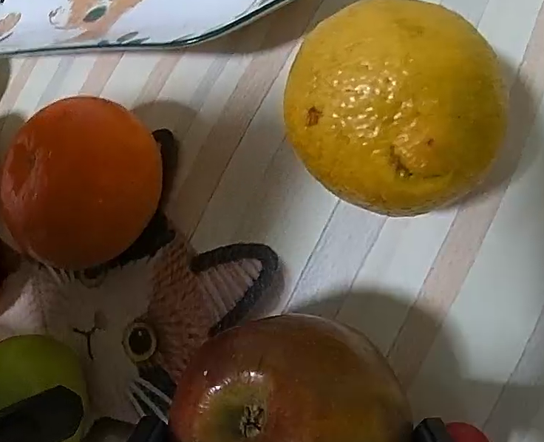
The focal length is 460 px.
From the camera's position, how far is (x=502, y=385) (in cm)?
12.5

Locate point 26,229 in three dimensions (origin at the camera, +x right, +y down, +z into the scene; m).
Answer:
(-0.083, 0.000, 0.139)

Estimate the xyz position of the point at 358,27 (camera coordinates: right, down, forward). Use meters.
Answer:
(0.020, -0.048, 0.103)

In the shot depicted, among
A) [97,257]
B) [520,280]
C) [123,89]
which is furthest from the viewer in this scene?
[123,89]

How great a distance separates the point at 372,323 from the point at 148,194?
8.6 cm

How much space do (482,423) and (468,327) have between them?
0.032 meters

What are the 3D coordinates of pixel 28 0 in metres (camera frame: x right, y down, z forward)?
(-0.149, -0.145, 0.232)

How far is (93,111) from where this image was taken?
0.476ft

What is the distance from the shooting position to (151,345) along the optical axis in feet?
0.542

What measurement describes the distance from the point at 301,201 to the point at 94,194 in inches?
2.72

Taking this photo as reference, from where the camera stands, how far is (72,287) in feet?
0.599

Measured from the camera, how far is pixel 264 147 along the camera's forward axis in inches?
6.60

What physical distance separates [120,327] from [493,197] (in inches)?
5.73

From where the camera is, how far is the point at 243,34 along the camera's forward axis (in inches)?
7.18

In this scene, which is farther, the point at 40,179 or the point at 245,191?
the point at 245,191

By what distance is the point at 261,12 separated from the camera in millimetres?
147

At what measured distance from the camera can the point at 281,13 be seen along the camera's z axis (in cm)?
17.9

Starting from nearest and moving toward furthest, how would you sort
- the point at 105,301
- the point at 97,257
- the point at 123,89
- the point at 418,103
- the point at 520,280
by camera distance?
the point at 418,103, the point at 520,280, the point at 97,257, the point at 105,301, the point at 123,89

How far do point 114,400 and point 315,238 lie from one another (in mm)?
102

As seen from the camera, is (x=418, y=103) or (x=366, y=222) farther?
(x=366, y=222)

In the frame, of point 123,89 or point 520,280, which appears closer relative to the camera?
point 520,280

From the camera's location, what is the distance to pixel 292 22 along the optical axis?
0.579ft

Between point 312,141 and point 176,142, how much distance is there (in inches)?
3.32
